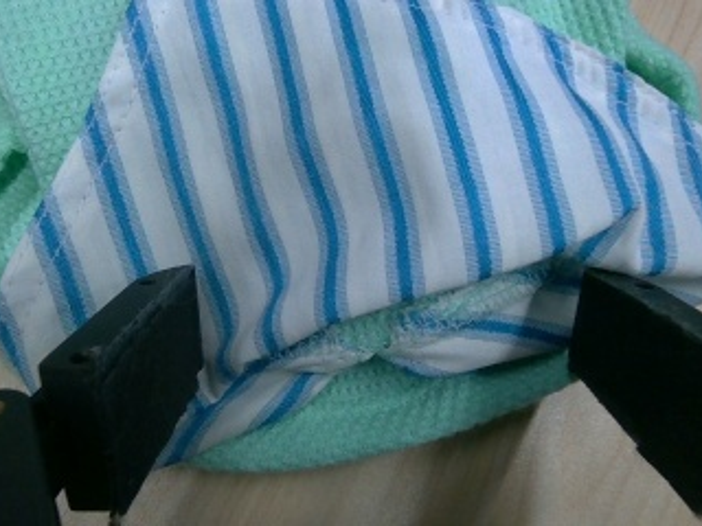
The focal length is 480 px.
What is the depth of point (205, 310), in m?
0.090
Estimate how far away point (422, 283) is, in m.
0.083
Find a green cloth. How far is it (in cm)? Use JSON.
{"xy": [29, 47], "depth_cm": 9.7}
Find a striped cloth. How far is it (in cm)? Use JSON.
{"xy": [369, 154], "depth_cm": 8.4}
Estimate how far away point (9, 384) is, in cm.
10.5
